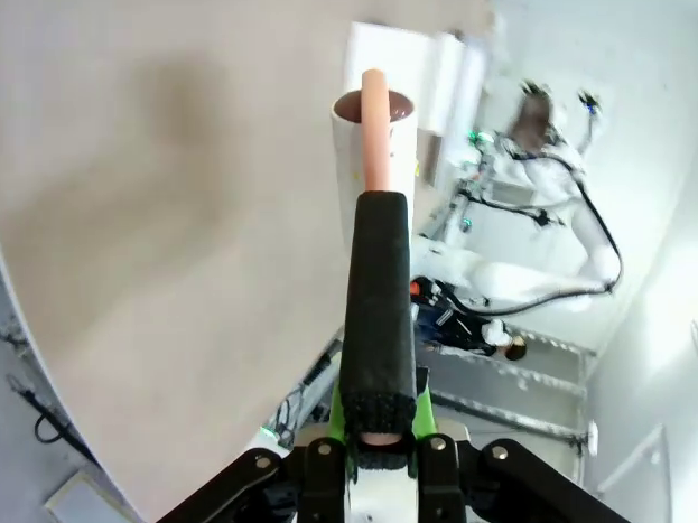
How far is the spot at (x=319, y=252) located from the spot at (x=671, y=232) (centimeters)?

376.4

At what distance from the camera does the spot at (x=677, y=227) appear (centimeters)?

270.8

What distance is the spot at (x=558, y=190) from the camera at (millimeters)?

1242

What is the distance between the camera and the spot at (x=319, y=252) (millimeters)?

465

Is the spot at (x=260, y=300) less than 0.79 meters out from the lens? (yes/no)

Yes

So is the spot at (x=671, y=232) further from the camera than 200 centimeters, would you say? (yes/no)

Yes

